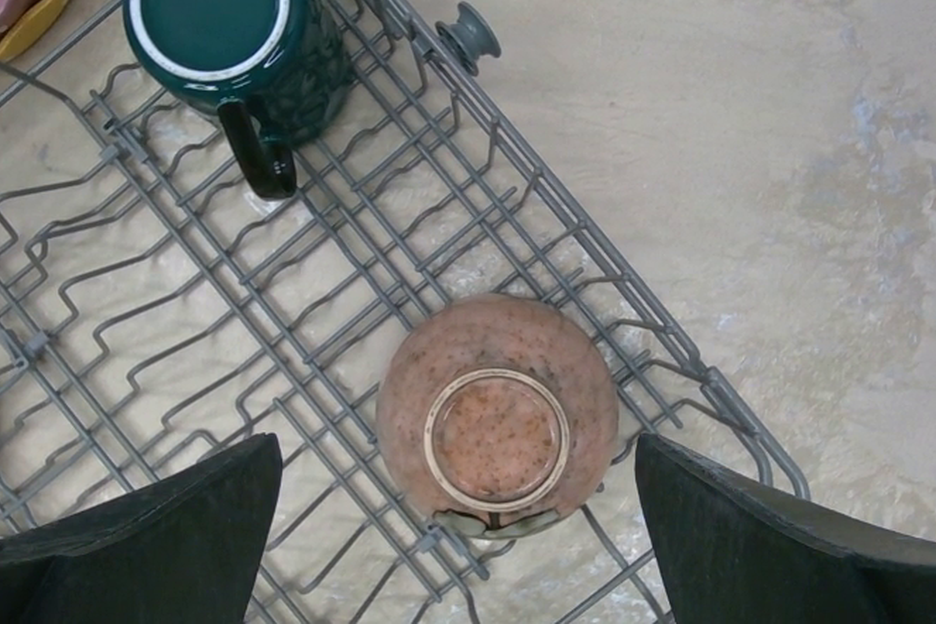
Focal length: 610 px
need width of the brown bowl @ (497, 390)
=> 4.6 inches
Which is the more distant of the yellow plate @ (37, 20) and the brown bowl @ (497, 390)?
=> the yellow plate
